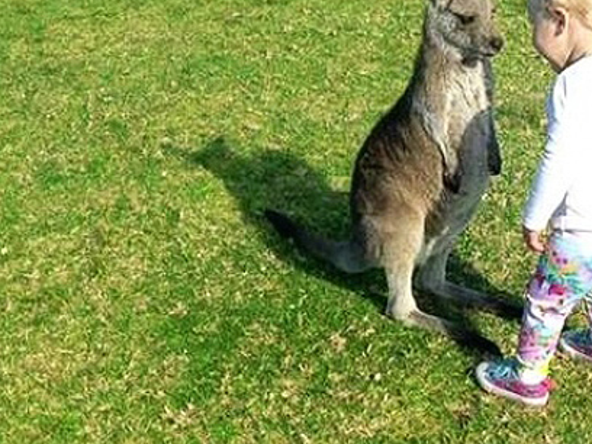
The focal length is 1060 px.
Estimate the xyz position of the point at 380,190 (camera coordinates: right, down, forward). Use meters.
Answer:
(0.34, -0.12, 4.19)

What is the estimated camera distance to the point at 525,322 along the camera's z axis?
3.74 m

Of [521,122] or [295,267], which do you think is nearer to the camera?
[295,267]

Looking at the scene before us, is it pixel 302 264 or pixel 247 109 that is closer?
pixel 302 264

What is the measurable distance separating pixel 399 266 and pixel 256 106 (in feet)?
7.81

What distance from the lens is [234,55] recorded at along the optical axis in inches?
276

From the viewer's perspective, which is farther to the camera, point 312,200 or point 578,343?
point 312,200

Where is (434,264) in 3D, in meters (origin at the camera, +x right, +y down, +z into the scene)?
(0.59, 0.18, 4.53)

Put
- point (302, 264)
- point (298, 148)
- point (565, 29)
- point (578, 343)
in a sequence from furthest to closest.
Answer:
point (298, 148), point (302, 264), point (578, 343), point (565, 29)

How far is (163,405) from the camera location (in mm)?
4233

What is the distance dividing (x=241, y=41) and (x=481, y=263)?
298 cm

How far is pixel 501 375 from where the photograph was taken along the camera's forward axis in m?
4.04

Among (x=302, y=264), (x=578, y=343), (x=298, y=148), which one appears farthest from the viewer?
(x=298, y=148)

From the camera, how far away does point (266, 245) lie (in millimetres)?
5098

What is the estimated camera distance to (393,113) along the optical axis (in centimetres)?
429

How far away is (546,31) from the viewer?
10.9ft

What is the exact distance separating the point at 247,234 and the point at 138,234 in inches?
21.4

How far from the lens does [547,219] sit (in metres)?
3.39

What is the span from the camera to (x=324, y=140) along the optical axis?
19.6 feet

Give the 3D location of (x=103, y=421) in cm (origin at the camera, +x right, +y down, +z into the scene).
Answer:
(-74, 77, 420)

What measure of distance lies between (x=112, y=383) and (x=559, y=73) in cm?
219

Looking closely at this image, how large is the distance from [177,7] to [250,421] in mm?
4411

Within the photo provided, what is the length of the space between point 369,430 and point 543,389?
0.67 m
